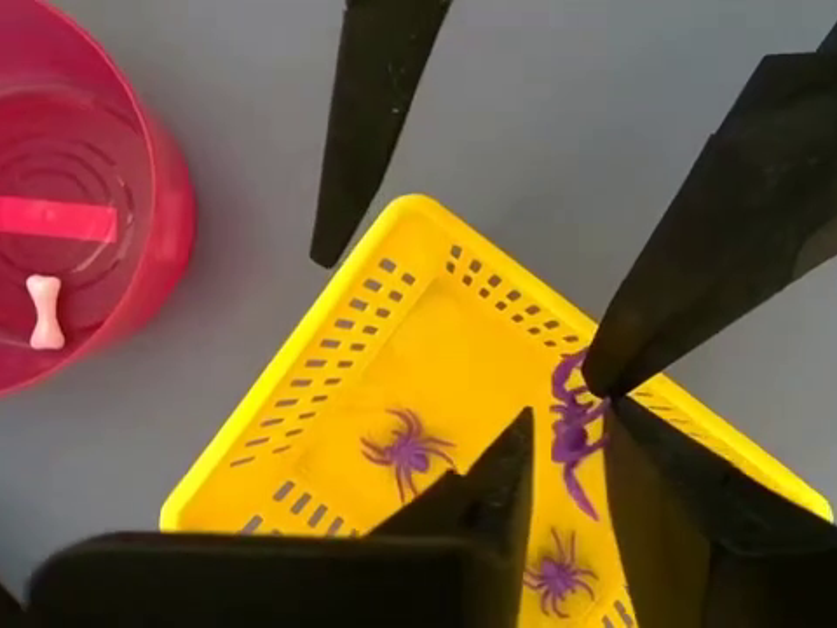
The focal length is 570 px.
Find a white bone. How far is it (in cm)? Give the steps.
Location: (47, 314)
Endpoints: (43, 276), (47, 349)
Size in pixels = √((47 − 43)² + (349 − 276)²) = 73 px
Real size ≈ 2.5 cm
Distance from the camera = focal length × real size / size in pixels = 570 × 2.5 / 73 = 19.5 cm
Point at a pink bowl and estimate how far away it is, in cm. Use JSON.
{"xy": [42, 192], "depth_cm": 19.4}
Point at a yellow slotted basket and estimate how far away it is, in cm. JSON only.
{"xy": [339, 435], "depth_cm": 20.2}
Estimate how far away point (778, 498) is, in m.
0.065
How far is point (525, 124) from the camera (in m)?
0.209
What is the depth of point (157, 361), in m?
0.202
